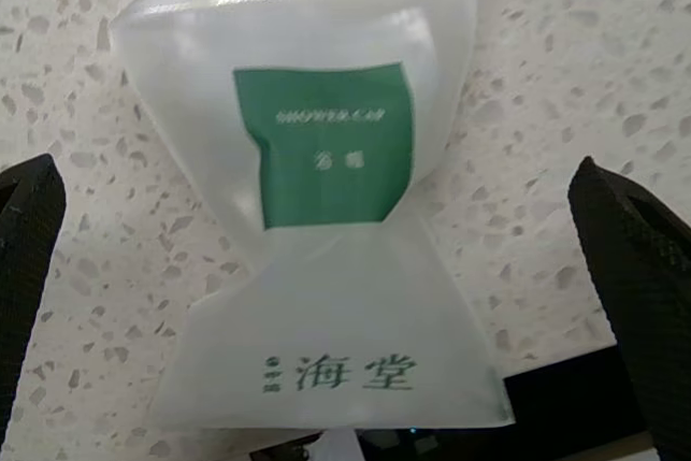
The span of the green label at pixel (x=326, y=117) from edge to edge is 0.025 m.
